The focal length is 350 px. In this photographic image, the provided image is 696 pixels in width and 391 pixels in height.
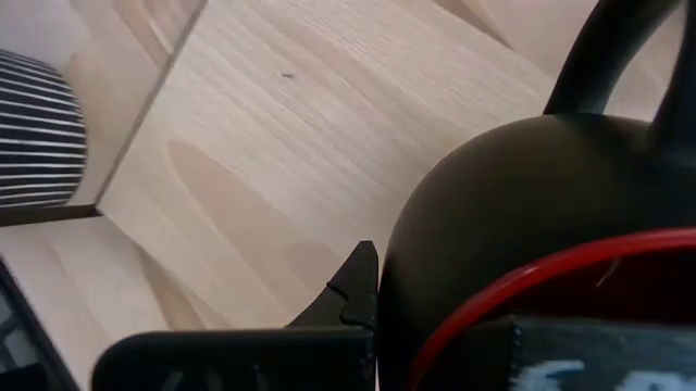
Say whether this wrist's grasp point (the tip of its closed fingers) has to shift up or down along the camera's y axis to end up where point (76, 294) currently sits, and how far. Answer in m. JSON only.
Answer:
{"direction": "down", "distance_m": 0.060}

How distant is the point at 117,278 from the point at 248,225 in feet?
0.512

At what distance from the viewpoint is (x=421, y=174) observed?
0.168 metres

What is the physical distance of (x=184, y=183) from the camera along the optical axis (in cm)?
19.8

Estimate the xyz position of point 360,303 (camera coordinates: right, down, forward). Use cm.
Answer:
(0.1, 2.0, 6.7)

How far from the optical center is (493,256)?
60 millimetres

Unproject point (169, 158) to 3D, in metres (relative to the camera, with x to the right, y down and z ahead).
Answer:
(-0.105, -0.022, 0.199)

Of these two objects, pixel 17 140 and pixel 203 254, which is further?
pixel 17 140

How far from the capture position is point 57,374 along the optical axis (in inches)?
11.41

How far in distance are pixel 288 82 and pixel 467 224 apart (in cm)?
13.8

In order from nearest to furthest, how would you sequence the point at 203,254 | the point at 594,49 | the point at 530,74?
the point at 594,49 → the point at 530,74 → the point at 203,254

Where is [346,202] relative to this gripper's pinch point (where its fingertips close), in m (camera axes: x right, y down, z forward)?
(-0.015, -0.016, 0.068)

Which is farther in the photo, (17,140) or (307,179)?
(17,140)

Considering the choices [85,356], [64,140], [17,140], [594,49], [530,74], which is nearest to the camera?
[594,49]

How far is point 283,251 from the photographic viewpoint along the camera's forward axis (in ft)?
0.615

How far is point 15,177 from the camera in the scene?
22.5 cm

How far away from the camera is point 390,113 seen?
16.9cm

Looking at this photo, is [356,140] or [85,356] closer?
[356,140]

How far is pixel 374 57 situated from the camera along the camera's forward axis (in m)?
0.168

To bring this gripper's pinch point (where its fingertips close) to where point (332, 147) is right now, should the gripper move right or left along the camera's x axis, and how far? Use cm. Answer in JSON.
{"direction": "left", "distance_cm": 2.2}

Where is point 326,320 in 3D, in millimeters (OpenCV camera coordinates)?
(-5, 21, 60)

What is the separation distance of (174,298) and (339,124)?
0.188 metres

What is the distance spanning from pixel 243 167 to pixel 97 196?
15.9 cm

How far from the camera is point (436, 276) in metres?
0.068

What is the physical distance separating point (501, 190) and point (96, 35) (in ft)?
1.022

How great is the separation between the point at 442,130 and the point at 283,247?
0.100m

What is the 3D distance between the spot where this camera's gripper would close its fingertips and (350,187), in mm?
72
